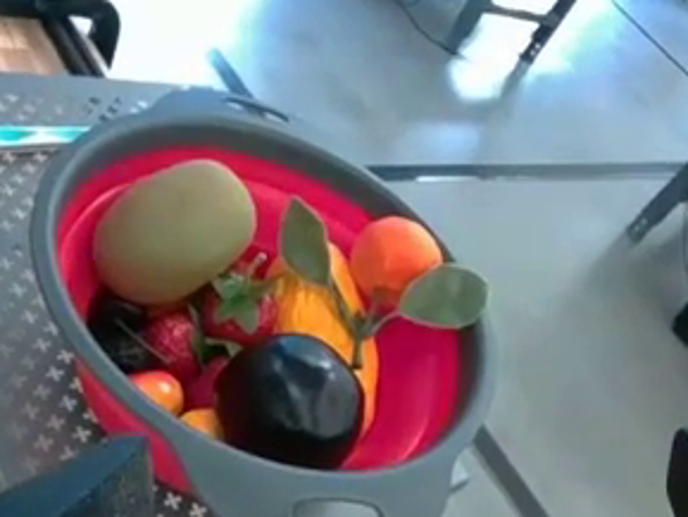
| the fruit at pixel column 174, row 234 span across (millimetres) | 49 |
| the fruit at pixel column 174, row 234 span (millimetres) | 70 |
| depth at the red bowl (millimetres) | 360 |
